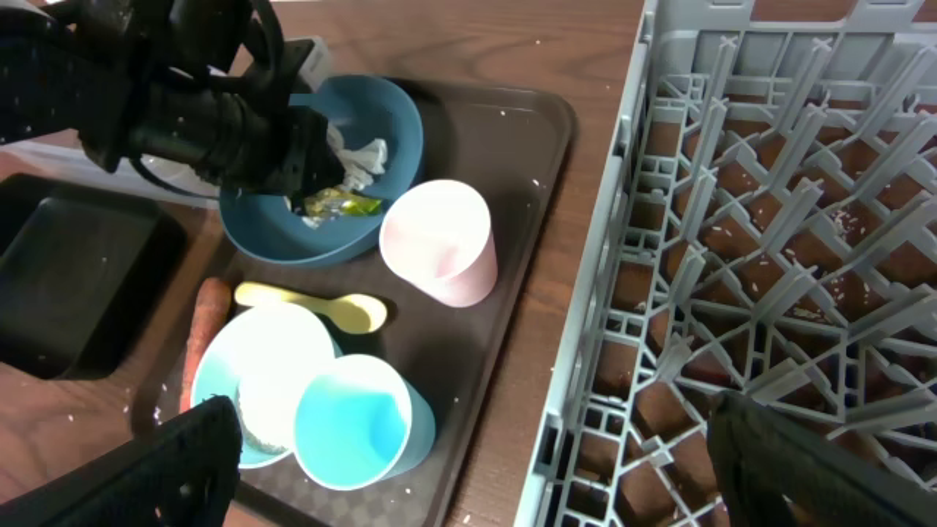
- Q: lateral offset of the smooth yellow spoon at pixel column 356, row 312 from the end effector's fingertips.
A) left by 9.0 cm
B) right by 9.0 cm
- A
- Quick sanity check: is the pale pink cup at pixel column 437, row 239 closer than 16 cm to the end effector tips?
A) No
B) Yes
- A
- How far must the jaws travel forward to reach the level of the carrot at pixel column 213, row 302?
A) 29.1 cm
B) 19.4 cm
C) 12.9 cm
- A
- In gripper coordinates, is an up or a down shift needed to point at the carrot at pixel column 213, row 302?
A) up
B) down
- B
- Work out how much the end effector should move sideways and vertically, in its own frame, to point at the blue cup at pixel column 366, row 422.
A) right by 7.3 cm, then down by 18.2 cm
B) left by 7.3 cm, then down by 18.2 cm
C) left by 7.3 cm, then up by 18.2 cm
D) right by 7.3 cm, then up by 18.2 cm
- B
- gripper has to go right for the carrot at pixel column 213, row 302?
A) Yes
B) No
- B
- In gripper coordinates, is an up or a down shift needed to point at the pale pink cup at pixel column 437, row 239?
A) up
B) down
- B
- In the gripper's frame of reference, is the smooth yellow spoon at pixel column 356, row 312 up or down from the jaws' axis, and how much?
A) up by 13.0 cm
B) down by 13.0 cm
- B
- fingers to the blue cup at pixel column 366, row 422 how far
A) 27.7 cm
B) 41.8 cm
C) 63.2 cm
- A
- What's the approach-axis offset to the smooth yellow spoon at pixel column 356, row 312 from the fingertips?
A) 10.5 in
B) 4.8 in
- A
